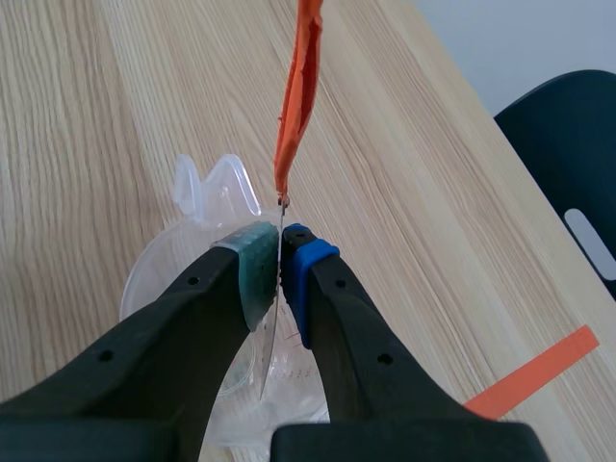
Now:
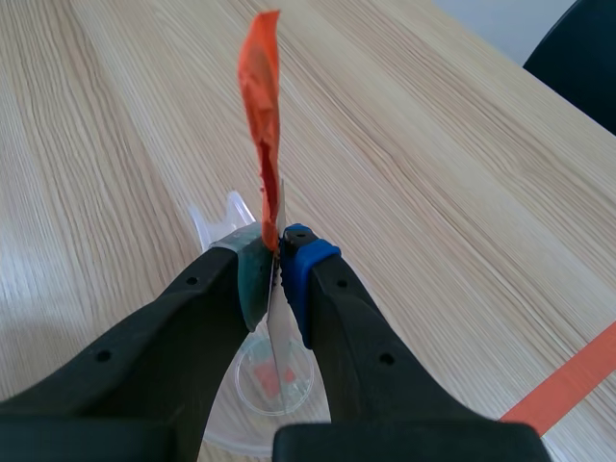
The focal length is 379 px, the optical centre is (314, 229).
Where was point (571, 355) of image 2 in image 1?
[481, 388]
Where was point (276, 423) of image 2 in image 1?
hidden
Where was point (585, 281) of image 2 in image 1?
[505, 326]
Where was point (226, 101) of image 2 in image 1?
[221, 55]
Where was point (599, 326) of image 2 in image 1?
[507, 368]
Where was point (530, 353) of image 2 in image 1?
[450, 380]
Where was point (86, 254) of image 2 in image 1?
[22, 170]
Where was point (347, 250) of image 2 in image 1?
hidden
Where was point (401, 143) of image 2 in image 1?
[381, 156]
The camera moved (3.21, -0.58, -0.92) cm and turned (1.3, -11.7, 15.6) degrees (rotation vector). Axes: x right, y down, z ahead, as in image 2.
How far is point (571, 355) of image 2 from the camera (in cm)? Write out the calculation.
Same point in image 1: (481, 388)
Lens distortion: small
With the camera's turn undone = (481, 388) rotated by (-1.3, 11.7, -15.6) degrees = (631, 351)
Disparity in x = 631 - 571 = 60 px
Pixels from centre = 631 - 314 = 317 px
Depth = (focal length * move right - pixels from centre * move ahead) / disparity = (379 * 3.21 - 317 * (-0.92)) / 60 = (1216.59 - (-291.64)) / 60 = 1508.23 / 60 = 25.1 cm
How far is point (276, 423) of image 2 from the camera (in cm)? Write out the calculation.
Same point in image 1: hidden, so can't triangulate
Estimated depth ≈ 21.7 cm
